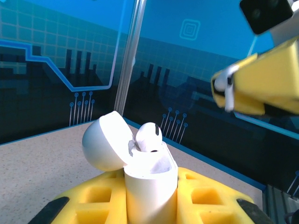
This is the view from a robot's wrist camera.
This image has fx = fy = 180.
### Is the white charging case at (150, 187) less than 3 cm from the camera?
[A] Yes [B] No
B

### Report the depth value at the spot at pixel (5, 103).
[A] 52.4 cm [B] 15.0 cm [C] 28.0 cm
A

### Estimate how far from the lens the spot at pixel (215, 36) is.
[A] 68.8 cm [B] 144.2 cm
A

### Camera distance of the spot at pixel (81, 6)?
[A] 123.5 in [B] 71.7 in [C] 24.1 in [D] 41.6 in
C

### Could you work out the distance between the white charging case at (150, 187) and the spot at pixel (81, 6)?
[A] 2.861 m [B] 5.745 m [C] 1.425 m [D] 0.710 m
D

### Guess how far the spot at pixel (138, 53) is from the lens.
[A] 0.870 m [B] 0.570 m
A

